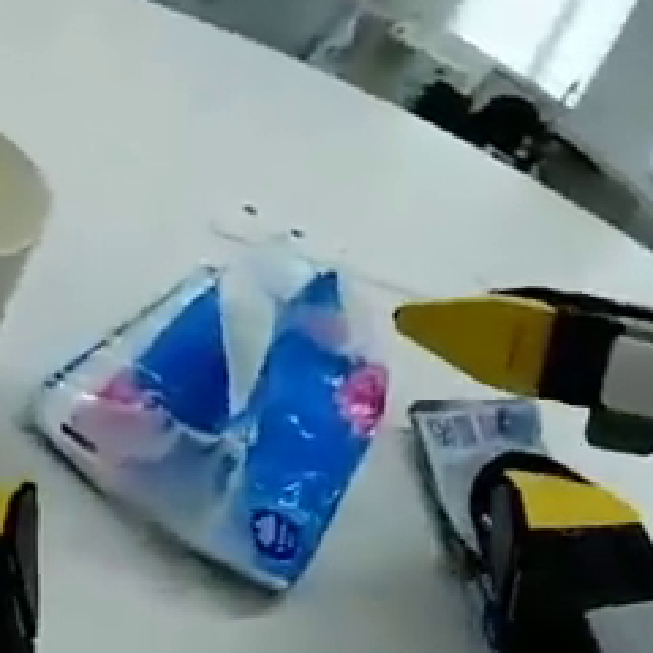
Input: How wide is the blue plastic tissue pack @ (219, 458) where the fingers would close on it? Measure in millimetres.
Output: About 107 millimetres
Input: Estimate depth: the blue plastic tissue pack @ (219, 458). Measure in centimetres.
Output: About 15.7 centimetres
